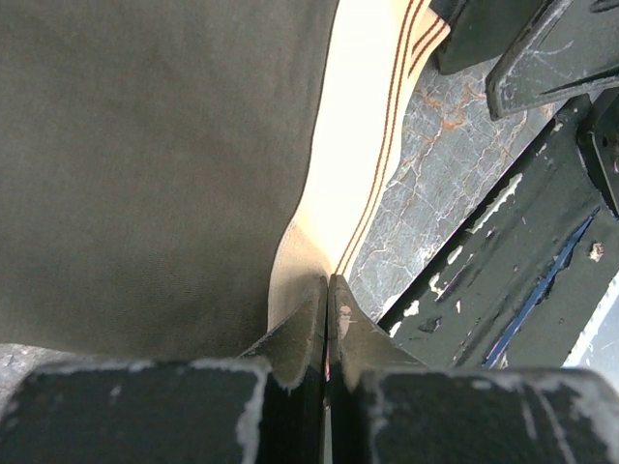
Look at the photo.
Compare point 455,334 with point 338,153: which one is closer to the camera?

Point 338,153

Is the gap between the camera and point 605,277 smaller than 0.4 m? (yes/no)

Yes

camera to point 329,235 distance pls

About 0.156 m

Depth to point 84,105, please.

About 0.114 m

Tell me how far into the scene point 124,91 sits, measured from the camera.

About 0.117 m

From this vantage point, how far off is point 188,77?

About 0.125 m

